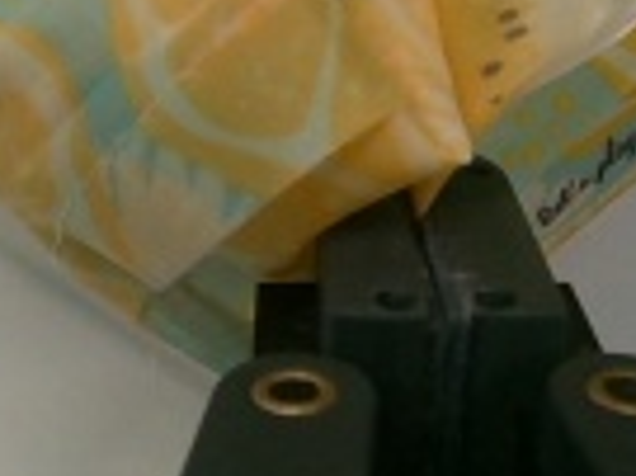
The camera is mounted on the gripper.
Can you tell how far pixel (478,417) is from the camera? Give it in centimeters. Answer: Maybe 8.3 centimeters.
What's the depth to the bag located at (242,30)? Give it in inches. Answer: Estimated at 3.5 inches.
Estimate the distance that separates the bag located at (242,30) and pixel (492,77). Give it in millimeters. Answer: It comes to 24 millimeters.
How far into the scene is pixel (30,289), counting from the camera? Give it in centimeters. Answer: Estimated at 19.6 centimeters.
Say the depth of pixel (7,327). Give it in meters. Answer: The depth is 0.193 meters.
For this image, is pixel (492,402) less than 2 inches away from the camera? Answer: no
